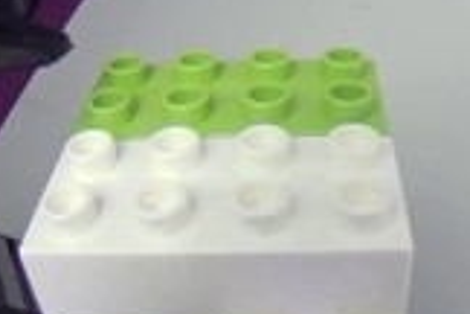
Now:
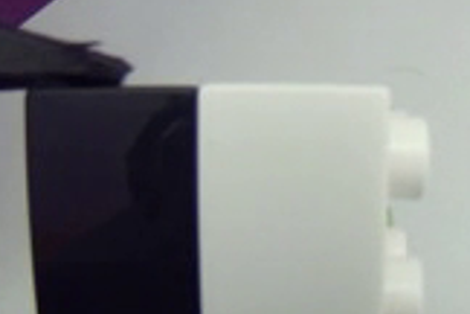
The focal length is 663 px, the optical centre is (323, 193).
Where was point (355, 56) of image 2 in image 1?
[310, 7]
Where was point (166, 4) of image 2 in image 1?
[146, 12]
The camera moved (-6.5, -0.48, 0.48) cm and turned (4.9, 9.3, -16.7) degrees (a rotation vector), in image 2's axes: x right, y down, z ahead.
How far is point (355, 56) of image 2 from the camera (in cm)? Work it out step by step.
Match in image 1: (310, 7)
Lens distortion: small
Without the rotation = (310, 7) rotated by (-4.9, -9.3, 16.7) degrees = (250, 53)
Shift in x = 250 - 355 = -105 px
Pixels from centre = 250 - 323 = -73 px
Depth = (focal length * move right - pixels from centre * move ahead) / shift = (663 * (-6.5) - (-73) * 0.48) / (-105) = (-4309.5 - (-35.04)) / (-105) = -4274.46 / (-105) = 40.7 cm
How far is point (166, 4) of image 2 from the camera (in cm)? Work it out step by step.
Match in image 1: (146, 12)
Lens distortion: too large to triangulate
Estimated depth ~ 53.5 cm
